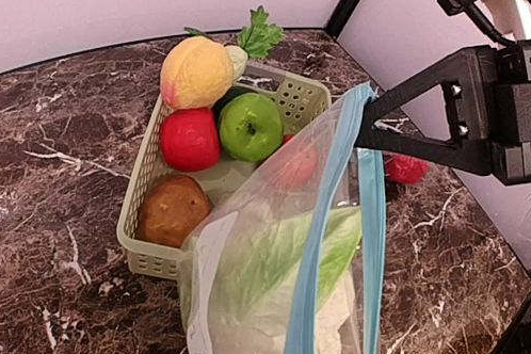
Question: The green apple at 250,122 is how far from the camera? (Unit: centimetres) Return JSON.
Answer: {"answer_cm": 37.0}

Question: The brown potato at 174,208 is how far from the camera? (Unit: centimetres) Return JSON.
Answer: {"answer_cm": 32.5}

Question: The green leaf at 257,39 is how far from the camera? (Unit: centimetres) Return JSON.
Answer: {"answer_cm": 39.8}

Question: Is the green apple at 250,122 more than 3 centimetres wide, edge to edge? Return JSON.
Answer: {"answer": true}

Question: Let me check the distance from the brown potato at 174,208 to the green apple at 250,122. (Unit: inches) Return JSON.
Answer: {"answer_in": 4.8}

